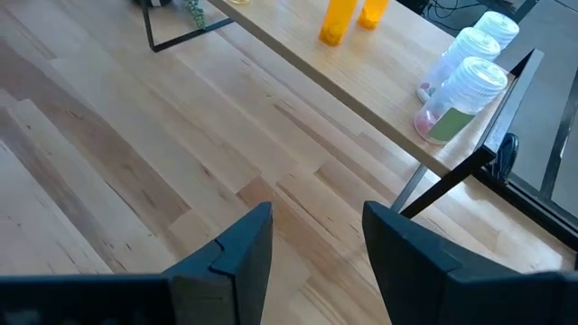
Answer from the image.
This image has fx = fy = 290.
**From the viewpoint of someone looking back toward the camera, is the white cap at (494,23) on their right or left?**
left

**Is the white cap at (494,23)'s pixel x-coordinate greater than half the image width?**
yes

